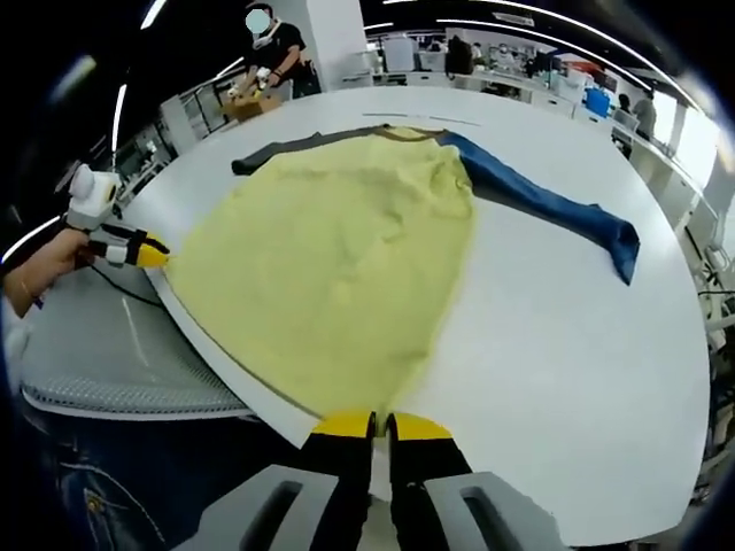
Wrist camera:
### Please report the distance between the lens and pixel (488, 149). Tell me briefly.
Roughly 302 millimetres.

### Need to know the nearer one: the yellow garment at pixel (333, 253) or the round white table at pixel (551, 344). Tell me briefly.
The round white table, by the look of it.

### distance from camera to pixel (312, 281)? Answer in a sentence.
Its depth is about 181 millimetres.

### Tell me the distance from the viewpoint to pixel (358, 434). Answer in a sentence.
That's 83 millimetres.

